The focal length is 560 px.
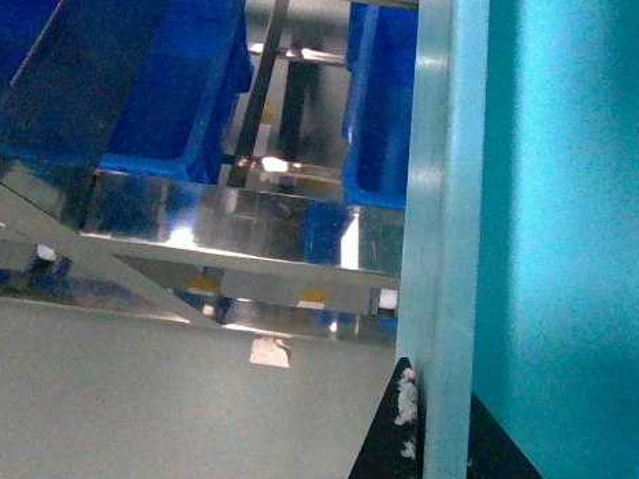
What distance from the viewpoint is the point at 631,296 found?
14.7 cm

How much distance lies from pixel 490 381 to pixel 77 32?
0.264m

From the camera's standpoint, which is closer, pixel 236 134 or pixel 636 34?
pixel 636 34

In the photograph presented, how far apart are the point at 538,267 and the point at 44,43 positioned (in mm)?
251

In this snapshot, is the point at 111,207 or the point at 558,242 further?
the point at 111,207

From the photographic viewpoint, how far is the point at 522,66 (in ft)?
0.517

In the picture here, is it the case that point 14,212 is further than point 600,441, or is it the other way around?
point 14,212

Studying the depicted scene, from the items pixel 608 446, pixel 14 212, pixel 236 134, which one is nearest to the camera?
pixel 608 446

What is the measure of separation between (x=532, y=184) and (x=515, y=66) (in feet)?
0.116

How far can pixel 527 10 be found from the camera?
16.0cm

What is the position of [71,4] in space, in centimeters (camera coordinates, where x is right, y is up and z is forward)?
(-12.2, 11.7, 28.9)

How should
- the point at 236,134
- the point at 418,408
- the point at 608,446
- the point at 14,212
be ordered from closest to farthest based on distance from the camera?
1. the point at 418,408
2. the point at 608,446
3. the point at 14,212
4. the point at 236,134

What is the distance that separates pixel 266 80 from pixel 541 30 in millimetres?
778

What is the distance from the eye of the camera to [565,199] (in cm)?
15.1

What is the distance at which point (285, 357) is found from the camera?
941 millimetres

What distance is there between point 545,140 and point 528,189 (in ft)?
0.051

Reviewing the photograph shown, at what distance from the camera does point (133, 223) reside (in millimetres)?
293

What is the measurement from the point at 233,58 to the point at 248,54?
98mm

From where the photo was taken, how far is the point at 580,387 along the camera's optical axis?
0.143 m

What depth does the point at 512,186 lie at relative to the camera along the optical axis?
0.498 feet

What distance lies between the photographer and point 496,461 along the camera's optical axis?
70 mm

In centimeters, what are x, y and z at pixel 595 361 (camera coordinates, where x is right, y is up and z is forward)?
(7.5, -3.4, 14.4)

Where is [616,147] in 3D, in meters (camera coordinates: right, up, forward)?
(0.086, 0.027, 0.154)
